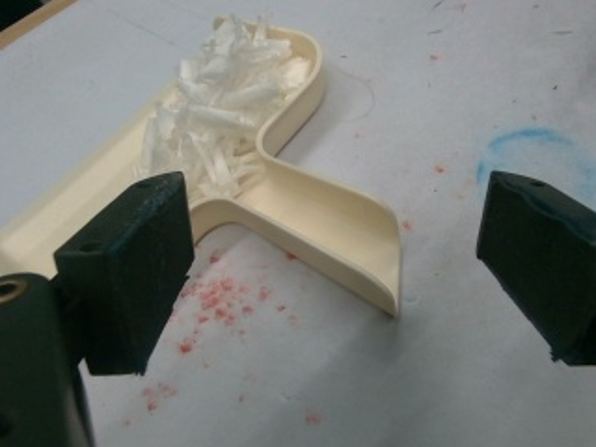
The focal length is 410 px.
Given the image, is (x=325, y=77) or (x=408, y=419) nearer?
(x=408, y=419)

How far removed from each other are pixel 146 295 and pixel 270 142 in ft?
0.36

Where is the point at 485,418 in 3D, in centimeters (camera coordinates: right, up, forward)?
(5.3, -5.5, 11.1)

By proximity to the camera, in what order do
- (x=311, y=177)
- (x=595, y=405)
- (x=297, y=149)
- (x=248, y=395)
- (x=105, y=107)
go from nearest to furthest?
1. (x=595, y=405)
2. (x=248, y=395)
3. (x=311, y=177)
4. (x=297, y=149)
5. (x=105, y=107)

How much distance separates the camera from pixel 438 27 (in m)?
0.21

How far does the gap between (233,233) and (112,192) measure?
0.249 feet

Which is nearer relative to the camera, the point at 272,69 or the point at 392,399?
the point at 392,399

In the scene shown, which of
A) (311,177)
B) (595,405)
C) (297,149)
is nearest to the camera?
(595,405)

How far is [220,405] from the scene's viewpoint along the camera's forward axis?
0.13 m

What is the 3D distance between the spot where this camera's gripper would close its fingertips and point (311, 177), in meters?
0.05

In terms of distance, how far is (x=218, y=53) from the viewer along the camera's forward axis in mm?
175

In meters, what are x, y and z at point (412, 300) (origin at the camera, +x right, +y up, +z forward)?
(0.039, -0.026, 0.135)

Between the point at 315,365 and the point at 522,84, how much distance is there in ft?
0.49

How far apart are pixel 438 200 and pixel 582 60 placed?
0.10 meters

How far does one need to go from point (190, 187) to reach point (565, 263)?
14.1 cm

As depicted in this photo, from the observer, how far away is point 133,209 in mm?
86

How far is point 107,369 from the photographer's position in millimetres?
77

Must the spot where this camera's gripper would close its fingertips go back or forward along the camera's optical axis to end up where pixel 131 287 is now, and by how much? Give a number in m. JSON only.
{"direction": "back", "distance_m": 0.031}

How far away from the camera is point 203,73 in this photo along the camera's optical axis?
175 mm

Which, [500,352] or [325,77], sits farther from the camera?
[325,77]

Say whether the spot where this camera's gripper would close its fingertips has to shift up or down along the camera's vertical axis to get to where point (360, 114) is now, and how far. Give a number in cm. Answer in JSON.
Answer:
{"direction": "up", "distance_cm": 4.7}

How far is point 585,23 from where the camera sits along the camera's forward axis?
18.3 centimetres

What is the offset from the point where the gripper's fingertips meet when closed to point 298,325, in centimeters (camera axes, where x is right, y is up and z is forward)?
(-0.9, -4.0, 3.4)

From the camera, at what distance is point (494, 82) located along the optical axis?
179 millimetres

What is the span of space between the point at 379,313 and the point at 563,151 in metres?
0.10

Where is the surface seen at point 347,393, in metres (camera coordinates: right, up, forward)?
(0.015, -0.053, 0.125)

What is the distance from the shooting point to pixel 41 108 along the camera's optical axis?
269mm
